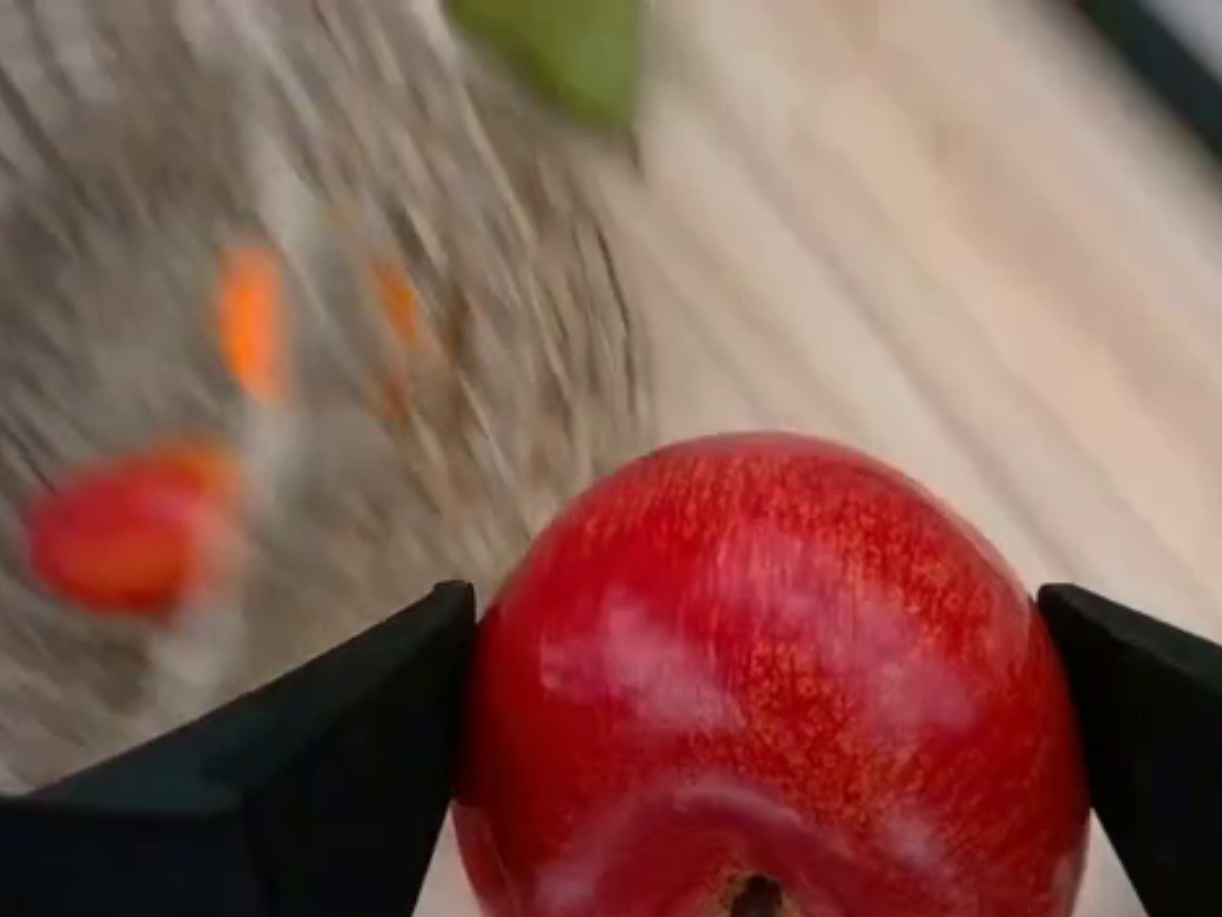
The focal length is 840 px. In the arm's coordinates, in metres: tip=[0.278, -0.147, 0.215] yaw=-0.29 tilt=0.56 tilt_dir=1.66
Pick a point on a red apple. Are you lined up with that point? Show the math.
Red apple: pixel (775, 724)
Going straight down, the gripper lands at: (770, 613)
Offset right in the picture ≈ 0.005 m
Offset up in the picture ≈ -0.009 m
Picture right, in the arm's axes = (cos(yaw), sin(yaw)) = (cos(-0.29), sin(-0.29)) = (0.958, -0.286)
Picture up, in the arm's axes = (-sin(yaw), cos(yaw)) = (0.286, 0.958)
Move = offset right × picture right + offset up × picture up = 0.005 × (0.958, -0.286) + (-0.009) × (0.286, 0.958) = (0.002, -0.010) m
Target = tip + move = (0.278, -0.147) + (0.002, -0.010) = (0.280, -0.157) m
Length of the move = √(0.002² + (-0.010)²) = 0.010 m
Lined up (within 0.02 m)? 0.010 < 0.02, so yes
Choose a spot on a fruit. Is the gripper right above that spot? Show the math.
Fruit: pixel (112, 521)
Going straight down, the gripper lands at: (770, 613)
Offset right in the picture ≈ -0.252 m
Offset up in the picture ≈ 0.028 m
Picture right, in the arm's axes = (cos(yaw), sin(yaw)) = (cos(-0.29), sin(-0.29)) = (0.958, -0.286)
Picture up, in the arm's axes = (-sin(yaw), cos(yaw)) = (0.286, 0.958)
Move = offset right × picture right + offset up × picture up = -0.252 × (0.958, -0.286) + 0.028 × (0.286, 0.958) = (-0.233, 0.099) m
Target = tip + move = (0.278, -0.147) + (-0.233, 0.099) = (0.045, -0.048) m
Length of the move = √((-0.233)² + 0.099²) = 0.253 m
Lined up (within 0.02 m)? 0.253 ≥ 0.02, so no
